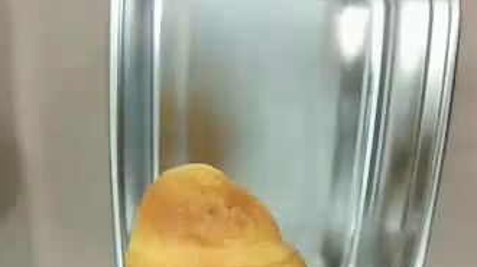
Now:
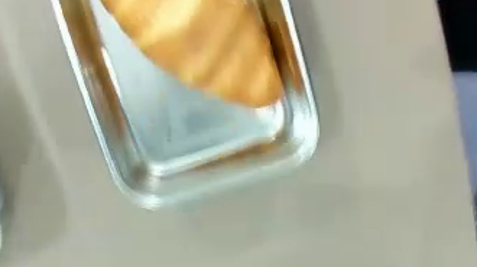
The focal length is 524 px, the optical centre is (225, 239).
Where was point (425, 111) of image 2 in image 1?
out of view
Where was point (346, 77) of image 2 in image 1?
[441, 241]
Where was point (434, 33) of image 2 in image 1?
out of view
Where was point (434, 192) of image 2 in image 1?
out of view
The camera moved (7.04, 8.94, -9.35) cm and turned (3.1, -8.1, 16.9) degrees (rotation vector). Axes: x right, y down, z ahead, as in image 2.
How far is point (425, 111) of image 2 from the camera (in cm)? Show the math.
In image 1: out of view, so can't triangulate
Depth ≈ 36.5 cm
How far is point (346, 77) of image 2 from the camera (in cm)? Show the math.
In image 1: (441, 241)
Lens distortion: too large to triangulate
Depth ≈ 35.2 cm
